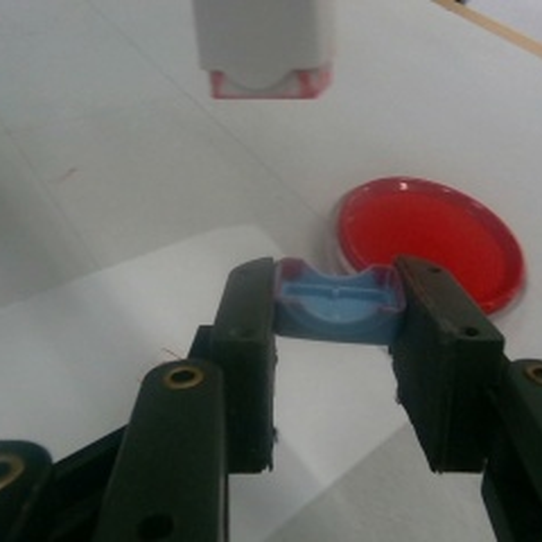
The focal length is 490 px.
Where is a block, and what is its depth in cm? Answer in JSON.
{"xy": [265, 46], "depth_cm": 9.1}
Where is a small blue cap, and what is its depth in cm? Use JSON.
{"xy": [337, 303], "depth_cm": 8.4}
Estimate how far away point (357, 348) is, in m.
0.168
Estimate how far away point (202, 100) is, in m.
0.262
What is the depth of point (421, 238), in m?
0.195
